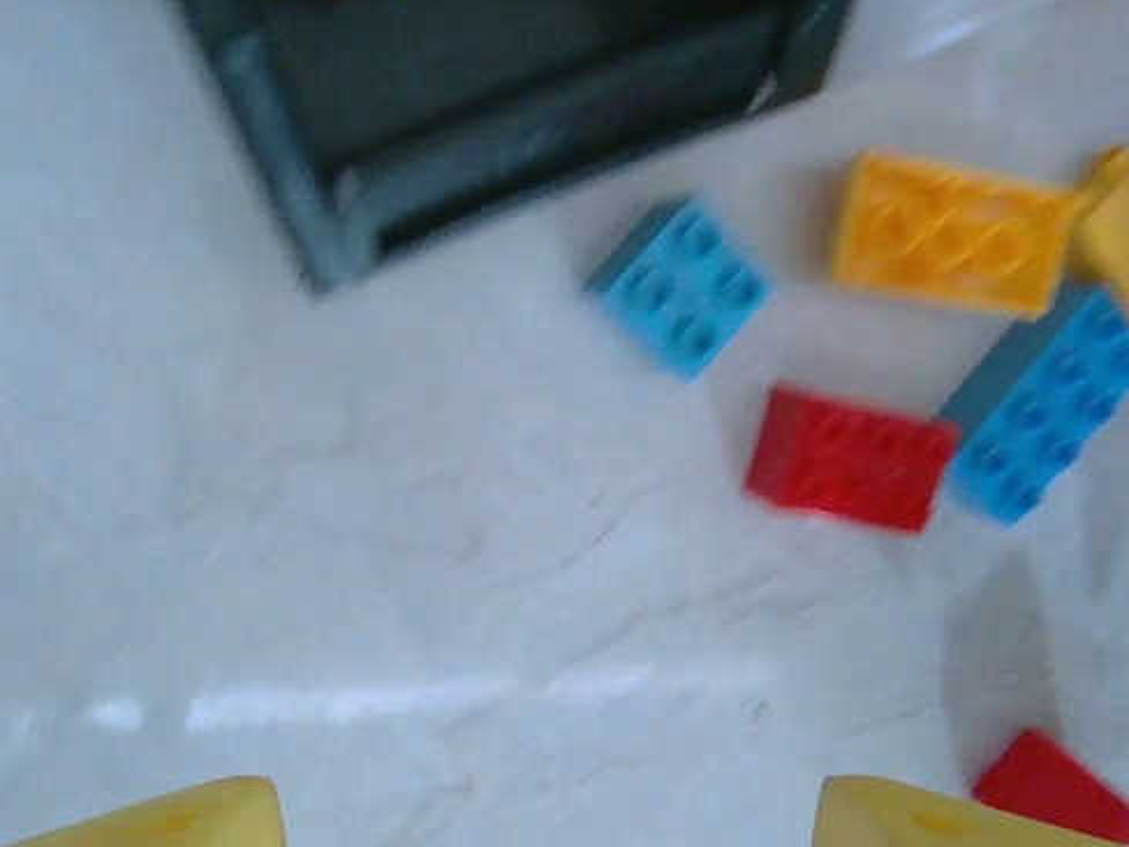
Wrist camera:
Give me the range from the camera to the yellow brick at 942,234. 23.0 centimetres
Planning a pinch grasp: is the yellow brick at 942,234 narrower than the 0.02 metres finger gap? no
